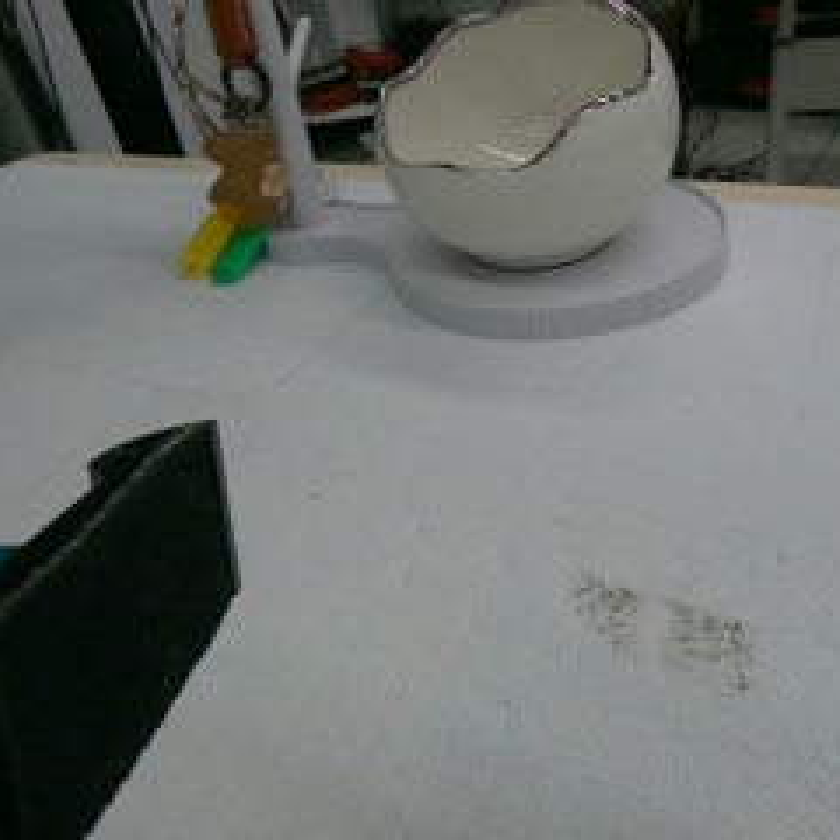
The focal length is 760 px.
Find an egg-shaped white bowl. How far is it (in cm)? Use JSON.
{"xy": [530, 117], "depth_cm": 38.2}
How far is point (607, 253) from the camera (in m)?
0.353
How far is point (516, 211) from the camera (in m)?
0.306
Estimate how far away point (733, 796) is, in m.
0.164
